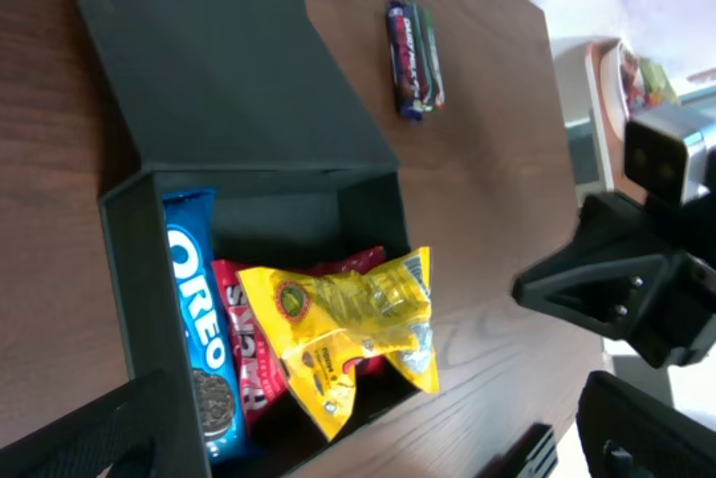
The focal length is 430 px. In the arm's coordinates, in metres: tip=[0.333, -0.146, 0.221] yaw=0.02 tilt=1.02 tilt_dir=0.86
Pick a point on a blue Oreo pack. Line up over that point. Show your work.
Blue Oreo pack: pixel (190, 203)
Going straight down, the gripper lands at: (81, 355)
Gap right in the image ~ 0.036 m
Gap up in the image ~ 0.093 m
Image right, in the arm's axes = (cos(yaw), sin(yaw)) = (cos(0.02), sin(0.02)) = (1.000, 0.020)
Image up, in the arm's axes = (-sin(yaw), cos(yaw)) = (-0.020, 1.000)
Move = gap right * image right + gap up * image up = 0.036 * (1.000, 0.020) + 0.093 * (-0.020, 1.000) = (0.034, 0.094) m
Goal = tip + move = (0.333, -0.146) + (0.034, 0.094) = (0.367, -0.052) m
Length of the move = sqrt(0.034**2 + 0.094**2) = 0.100 m
Lined up to begin with (within 0.02 m)? 0.100 >= 0.02, so no
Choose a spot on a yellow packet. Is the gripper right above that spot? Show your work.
Yellow packet: pixel (337, 319)
Going straight down, the gripper lands at: (81, 355)
Gap right in the image ~ 0.116 m
Gap up in the image ~ 0.025 m
Image right, in the arm's axes = (cos(yaw), sin(yaw)) = (cos(0.02), sin(0.02)) = (1.000, 0.020)
Image up, in the arm's axes = (-sin(yaw), cos(yaw)) = (-0.020, 1.000)
Move = gap right * image right + gap up * image up = 0.116 * (1.000, 0.020) + 0.025 * (-0.020, 1.000) = (0.116, 0.027) m
Goal = tip + move = (0.333, -0.146) + (0.116, 0.027) = (0.449, -0.119) m
Length of the move = sqrt(0.116**2 + 0.027**2) = 0.119 m
Lined up (within 0.02 m)? 0.119 >= 0.02, so no
